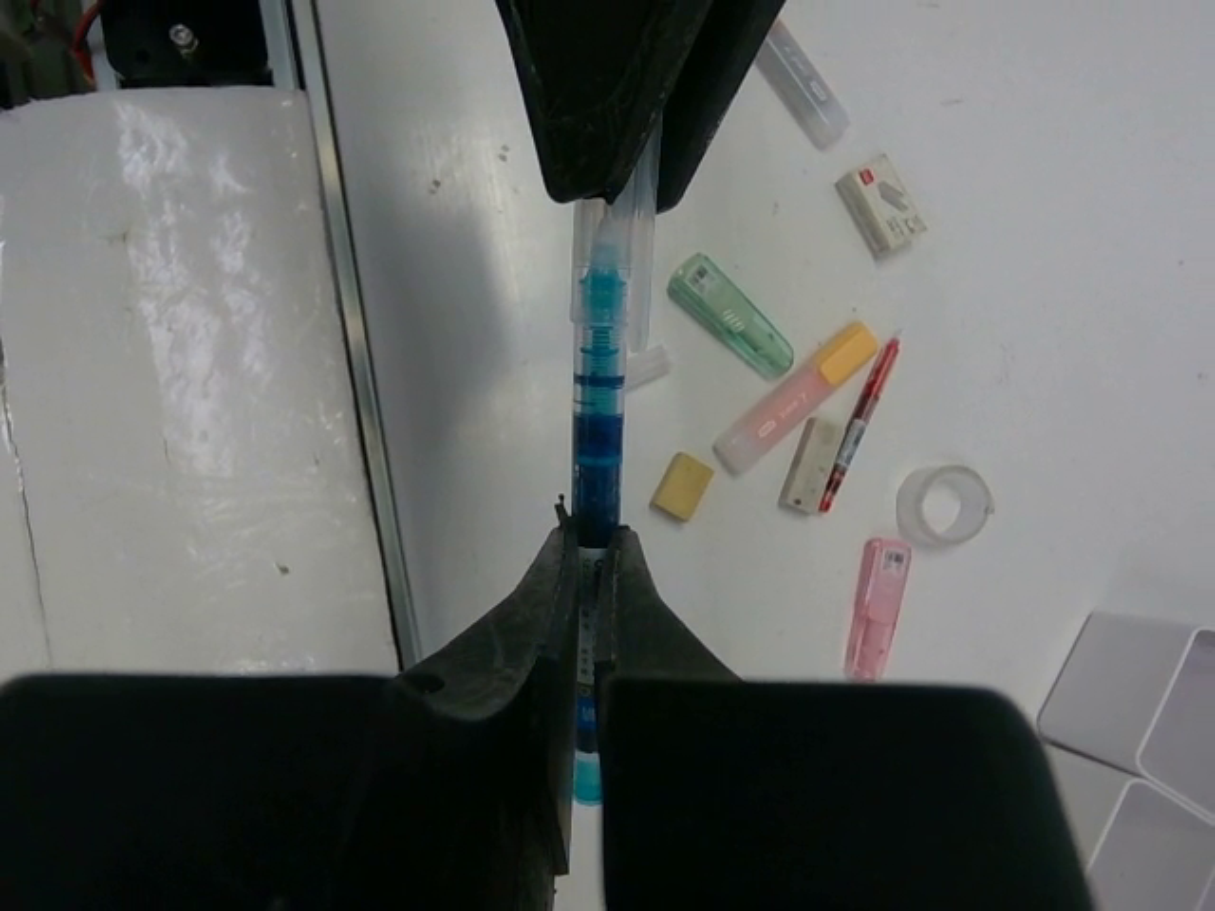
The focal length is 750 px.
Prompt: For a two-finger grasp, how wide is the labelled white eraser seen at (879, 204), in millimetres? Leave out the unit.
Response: 34

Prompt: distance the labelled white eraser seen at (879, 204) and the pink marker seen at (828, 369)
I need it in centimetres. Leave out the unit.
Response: 10.7

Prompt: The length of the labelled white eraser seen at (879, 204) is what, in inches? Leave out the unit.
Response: 2.1

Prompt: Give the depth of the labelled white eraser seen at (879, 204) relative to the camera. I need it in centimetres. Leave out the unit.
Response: 44.0

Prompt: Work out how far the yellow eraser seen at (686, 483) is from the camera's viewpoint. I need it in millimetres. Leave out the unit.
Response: 405

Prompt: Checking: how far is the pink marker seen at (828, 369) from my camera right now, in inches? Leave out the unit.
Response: 16.8

